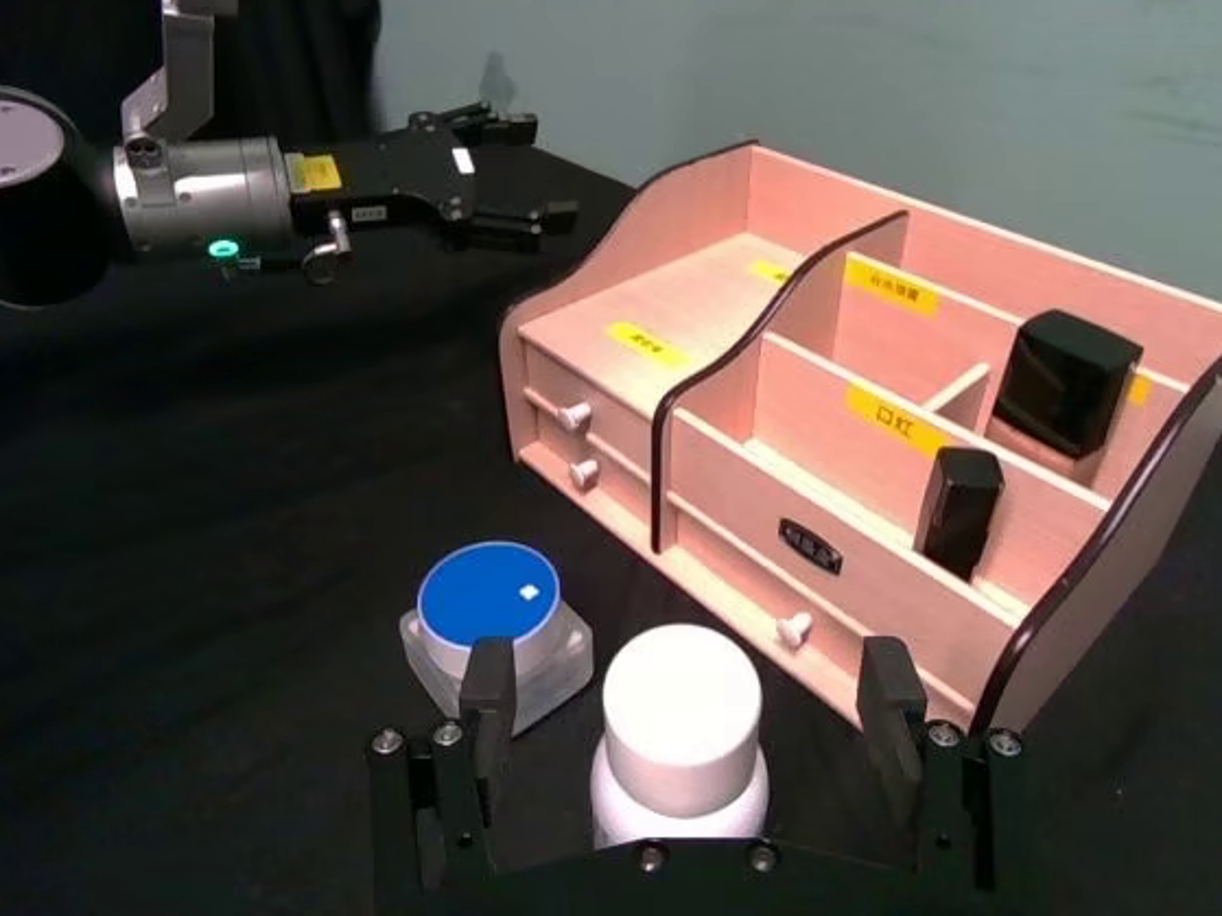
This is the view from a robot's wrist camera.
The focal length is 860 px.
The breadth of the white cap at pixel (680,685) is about 3.3 cm.
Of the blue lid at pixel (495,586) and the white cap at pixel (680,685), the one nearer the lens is the white cap.
